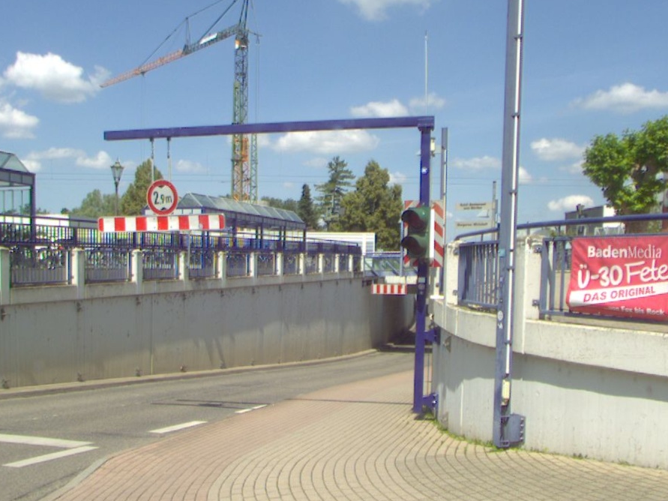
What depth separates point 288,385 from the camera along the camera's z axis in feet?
67.2

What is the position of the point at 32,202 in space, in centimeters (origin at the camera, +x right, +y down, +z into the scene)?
(-827, -127, 1971)

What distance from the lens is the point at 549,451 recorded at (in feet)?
24.3

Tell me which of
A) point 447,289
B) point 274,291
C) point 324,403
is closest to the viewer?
point 447,289

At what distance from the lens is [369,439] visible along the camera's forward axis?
9.41 metres

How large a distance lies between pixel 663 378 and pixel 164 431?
702 centimetres

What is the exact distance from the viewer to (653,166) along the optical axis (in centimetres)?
2741

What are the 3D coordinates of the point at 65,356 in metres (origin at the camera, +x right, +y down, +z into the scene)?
(-6.47, 2.44, 17.07)

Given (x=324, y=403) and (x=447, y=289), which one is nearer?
(x=447, y=289)

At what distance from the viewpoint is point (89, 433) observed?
33.8 ft

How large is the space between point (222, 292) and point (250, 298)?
2.31 meters

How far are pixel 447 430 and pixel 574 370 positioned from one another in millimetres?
3506

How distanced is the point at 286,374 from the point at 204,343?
3.14m

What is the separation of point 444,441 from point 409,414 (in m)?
3.68

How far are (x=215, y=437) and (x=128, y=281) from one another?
1134cm

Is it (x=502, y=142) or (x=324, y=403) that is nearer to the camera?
(x=502, y=142)

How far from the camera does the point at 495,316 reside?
8.33 m

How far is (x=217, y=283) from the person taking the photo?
24.4m

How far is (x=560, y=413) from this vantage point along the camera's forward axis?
24.1 feet

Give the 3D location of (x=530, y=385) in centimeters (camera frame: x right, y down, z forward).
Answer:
(202, 135, 776)

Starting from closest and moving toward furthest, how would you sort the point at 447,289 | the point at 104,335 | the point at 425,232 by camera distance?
the point at 447,289 → the point at 425,232 → the point at 104,335

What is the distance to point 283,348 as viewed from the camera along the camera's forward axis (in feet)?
98.8

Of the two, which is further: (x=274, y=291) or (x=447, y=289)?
(x=274, y=291)
